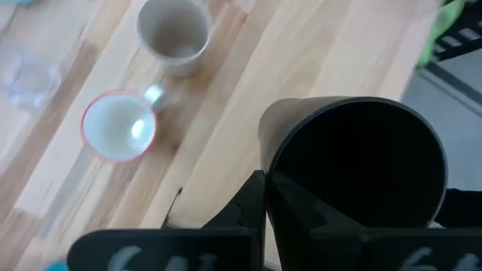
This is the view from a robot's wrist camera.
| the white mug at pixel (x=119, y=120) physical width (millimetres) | 84 |
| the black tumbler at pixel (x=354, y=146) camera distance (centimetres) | 15.0 |
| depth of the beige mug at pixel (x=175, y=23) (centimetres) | 33.9 |
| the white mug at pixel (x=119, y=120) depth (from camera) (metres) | 0.291 |
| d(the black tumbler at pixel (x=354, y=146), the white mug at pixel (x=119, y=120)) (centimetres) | 26.1 |
